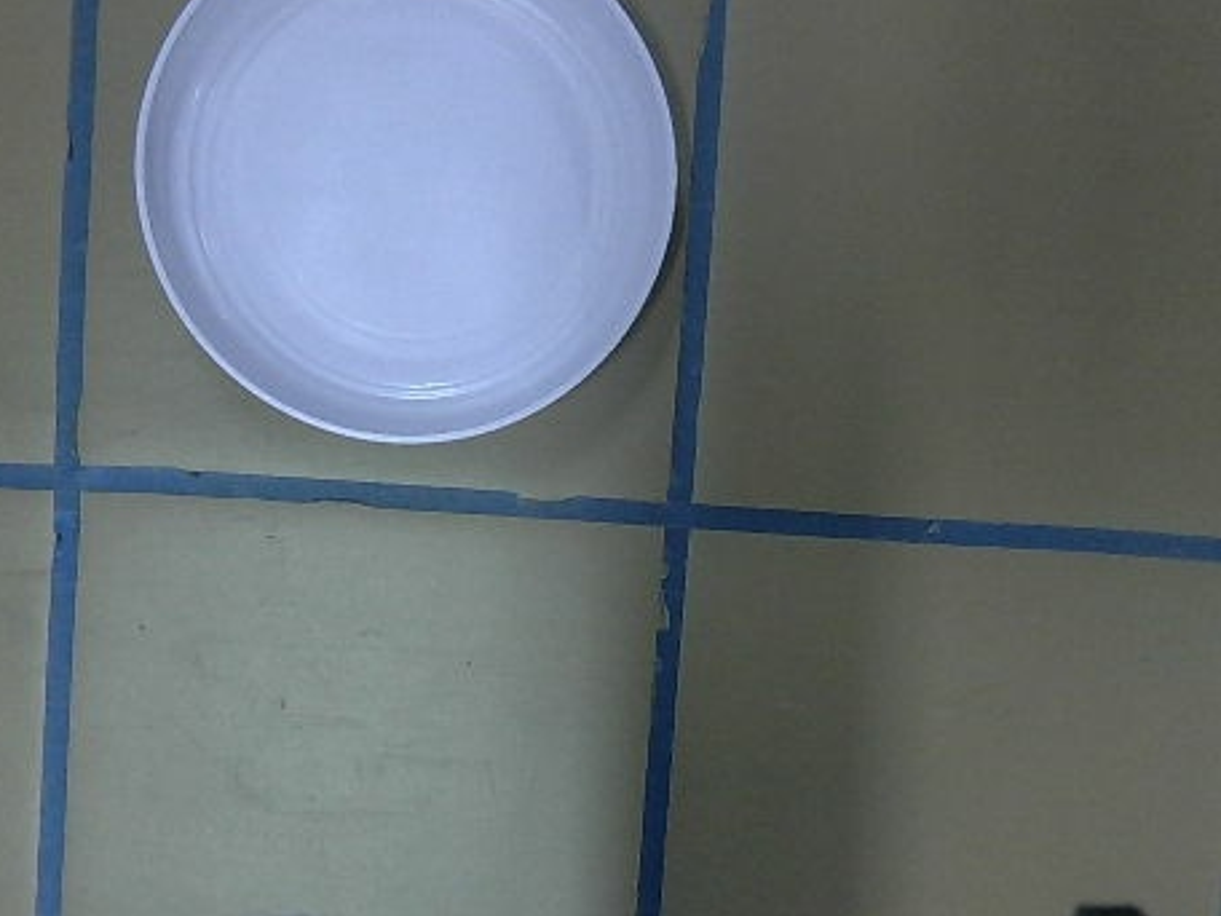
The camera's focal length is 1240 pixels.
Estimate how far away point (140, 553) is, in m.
0.497
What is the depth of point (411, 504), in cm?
49.7
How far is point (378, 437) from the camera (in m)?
0.468
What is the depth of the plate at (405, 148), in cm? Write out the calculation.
Real size ~ 20.1 cm
Opposite edges: (135, 168), (673, 168)
Size in the image = 673 - 135 = 538 px
Distance from the camera = focal length * real size / size in the image = 1240 * 20.1 / 538 = 46.3 cm
